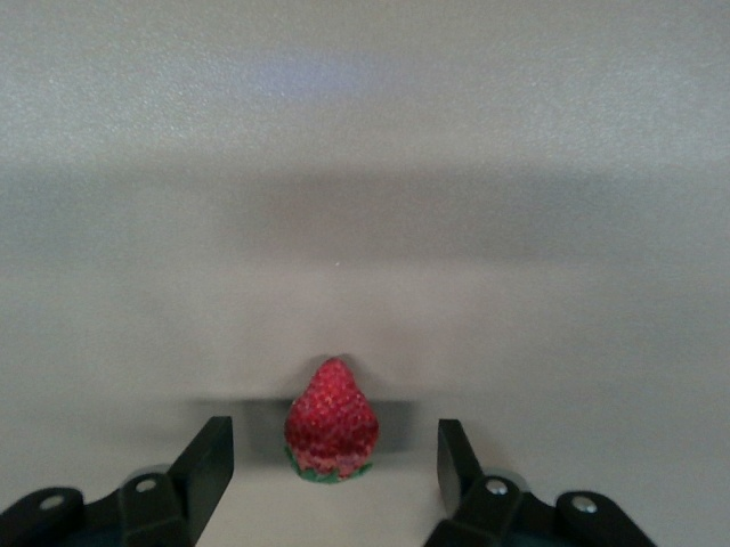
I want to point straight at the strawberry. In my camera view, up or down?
Up.
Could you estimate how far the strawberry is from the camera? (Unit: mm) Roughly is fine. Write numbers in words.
One hundred thirty-seven millimetres.
